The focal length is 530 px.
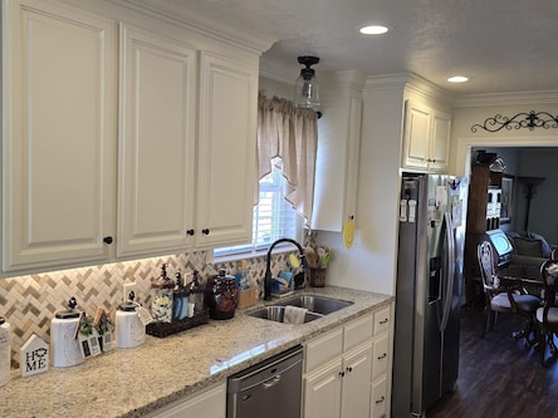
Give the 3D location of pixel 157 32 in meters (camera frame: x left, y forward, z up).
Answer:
(0.49, 2.13, 0.72)

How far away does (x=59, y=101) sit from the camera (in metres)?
1.76

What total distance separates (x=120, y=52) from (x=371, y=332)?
2304 mm

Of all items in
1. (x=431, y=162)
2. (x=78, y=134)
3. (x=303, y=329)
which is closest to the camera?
(x=78, y=134)

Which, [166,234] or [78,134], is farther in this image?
[166,234]

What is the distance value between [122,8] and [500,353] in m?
4.91

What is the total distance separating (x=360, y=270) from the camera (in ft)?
12.3

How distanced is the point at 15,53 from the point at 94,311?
45.4 inches

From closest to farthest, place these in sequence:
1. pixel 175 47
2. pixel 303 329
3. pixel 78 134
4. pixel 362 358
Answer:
pixel 78 134, pixel 175 47, pixel 303 329, pixel 362 358

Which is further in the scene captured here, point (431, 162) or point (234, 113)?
point (431, 162)

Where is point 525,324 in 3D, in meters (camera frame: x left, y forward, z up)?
(-2.84, 6.12, -1.33)

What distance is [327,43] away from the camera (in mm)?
2766

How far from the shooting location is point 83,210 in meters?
1.86

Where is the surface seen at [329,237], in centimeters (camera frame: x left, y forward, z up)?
(-37, 388, -21)

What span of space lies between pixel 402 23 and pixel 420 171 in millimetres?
1652

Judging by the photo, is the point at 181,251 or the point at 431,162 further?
the point at 431,162

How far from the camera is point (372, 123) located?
143 inches

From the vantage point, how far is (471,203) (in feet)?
23.6

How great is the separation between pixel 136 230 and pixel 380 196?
79.7 inches

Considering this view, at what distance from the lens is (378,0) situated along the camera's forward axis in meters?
2.10

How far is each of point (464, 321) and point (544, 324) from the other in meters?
1.61

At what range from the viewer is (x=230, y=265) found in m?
3.17

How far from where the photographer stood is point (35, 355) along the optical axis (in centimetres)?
194
